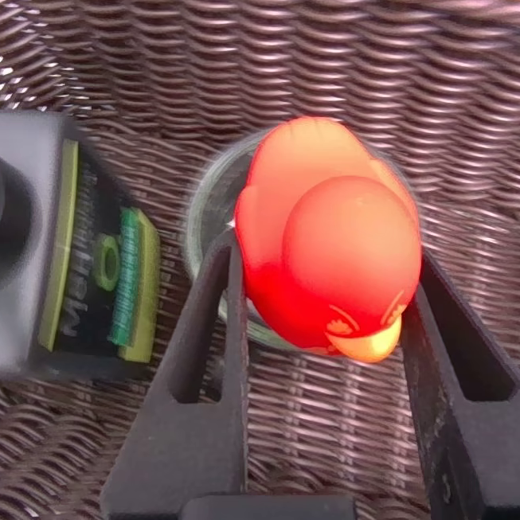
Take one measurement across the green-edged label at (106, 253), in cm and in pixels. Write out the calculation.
Actual size ~ 5.1 cm
Edges: (94, 354), (115, 183)
Size in the image = sqrt((115 - 94)**2 + (354 - 183)**2) = 172 px
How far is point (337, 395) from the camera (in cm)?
21.3
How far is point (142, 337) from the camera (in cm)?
18.2
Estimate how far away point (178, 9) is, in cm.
16.5
